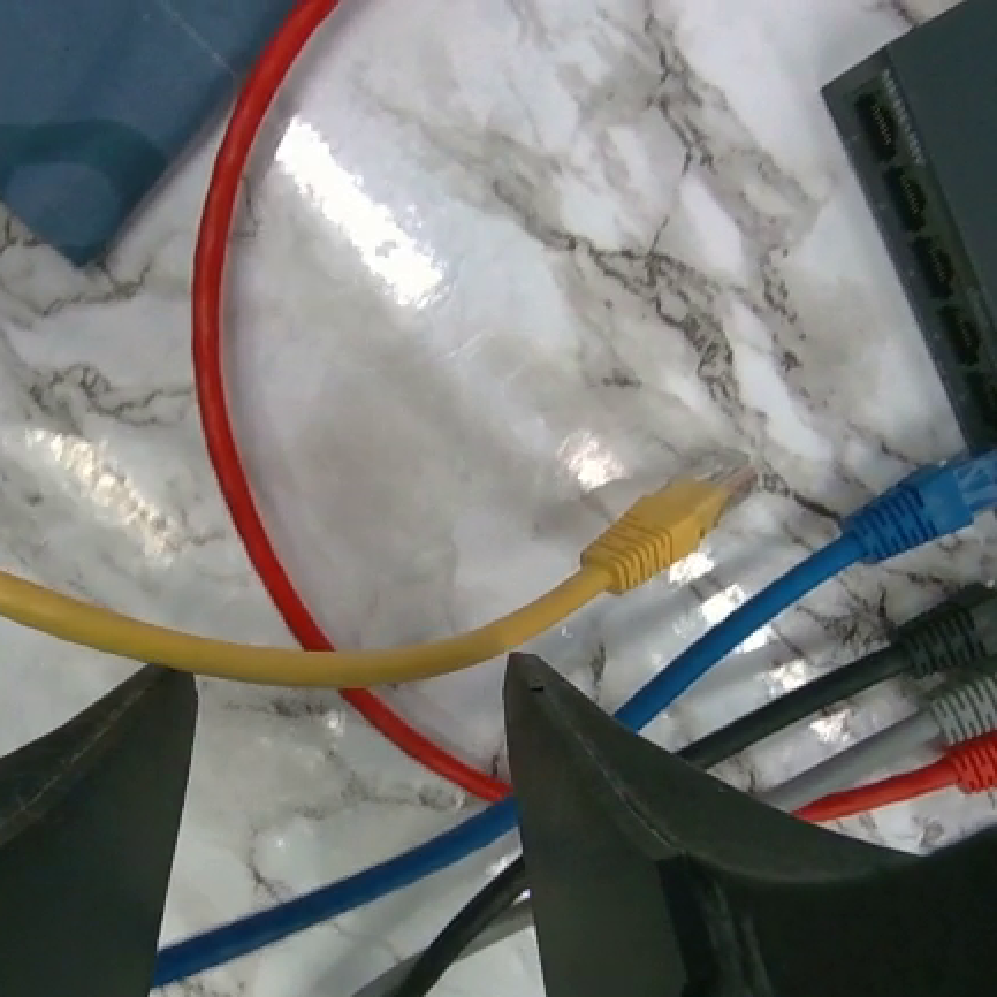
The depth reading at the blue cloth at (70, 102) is 17.6 cm.
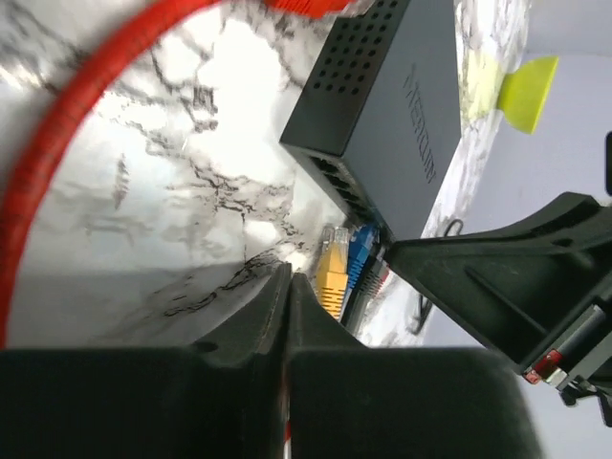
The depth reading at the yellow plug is 17.7 cm.
